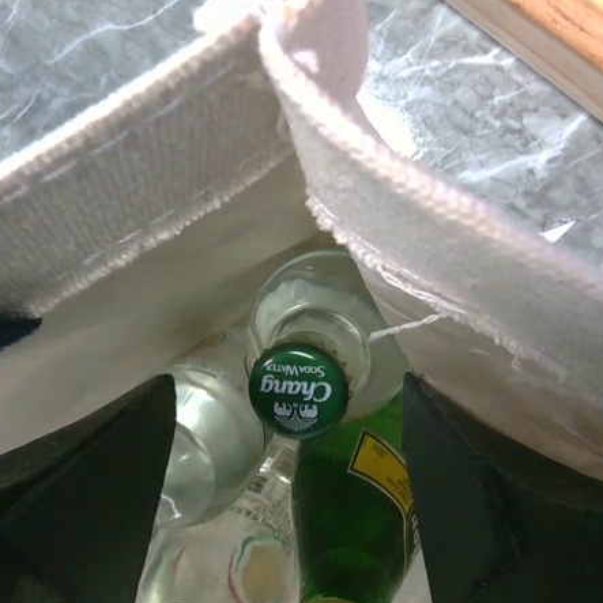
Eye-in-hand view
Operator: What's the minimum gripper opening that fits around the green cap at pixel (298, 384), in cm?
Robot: 2.6
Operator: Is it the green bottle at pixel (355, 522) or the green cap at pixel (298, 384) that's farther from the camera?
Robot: green bottle
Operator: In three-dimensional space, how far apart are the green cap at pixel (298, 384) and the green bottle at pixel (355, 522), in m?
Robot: 0.070
